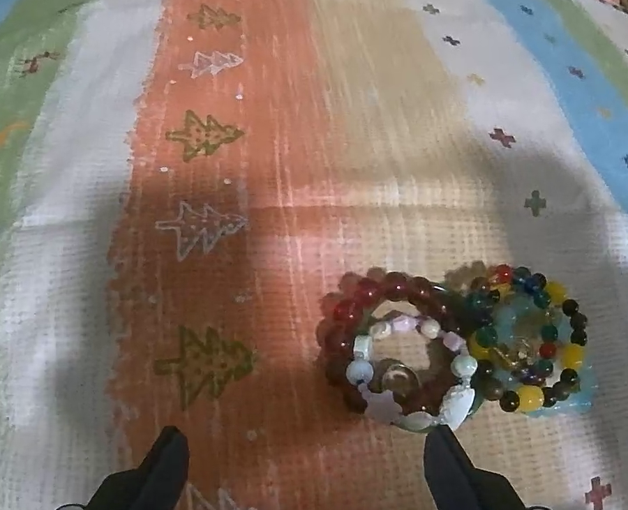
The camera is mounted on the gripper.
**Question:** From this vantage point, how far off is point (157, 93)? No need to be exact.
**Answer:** It's about 24cm away.

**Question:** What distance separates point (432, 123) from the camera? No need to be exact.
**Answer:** Approximately 26cm.

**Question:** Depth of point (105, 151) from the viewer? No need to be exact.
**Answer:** That's 22cm.

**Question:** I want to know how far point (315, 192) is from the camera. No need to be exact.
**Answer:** Somewhere near 22cm.

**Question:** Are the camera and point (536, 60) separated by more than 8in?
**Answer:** Yes.

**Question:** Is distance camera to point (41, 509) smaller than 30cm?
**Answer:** Yes.

